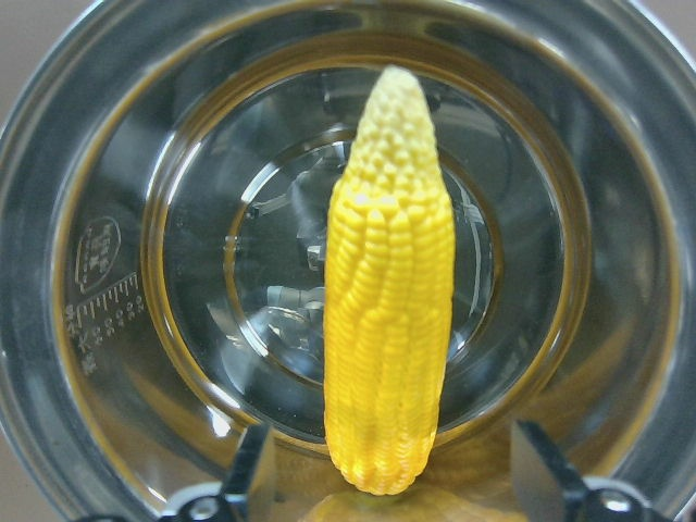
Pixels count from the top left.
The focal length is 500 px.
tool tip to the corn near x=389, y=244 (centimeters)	6
